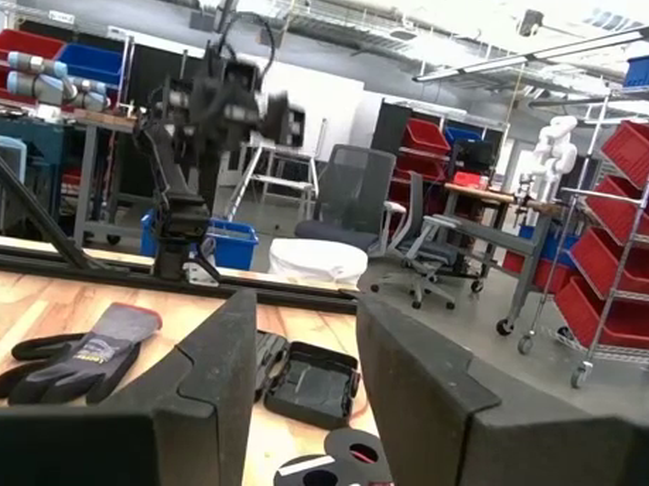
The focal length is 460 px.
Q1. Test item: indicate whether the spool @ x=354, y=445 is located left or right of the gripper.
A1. right

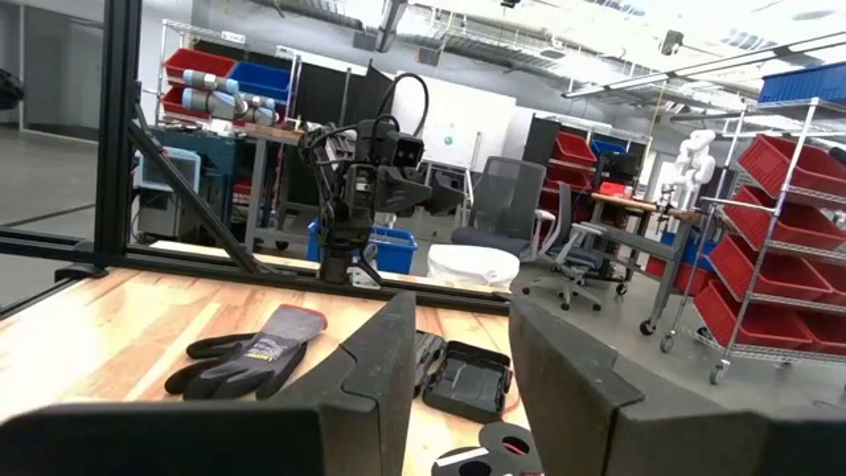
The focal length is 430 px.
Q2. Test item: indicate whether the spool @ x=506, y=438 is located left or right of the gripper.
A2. right

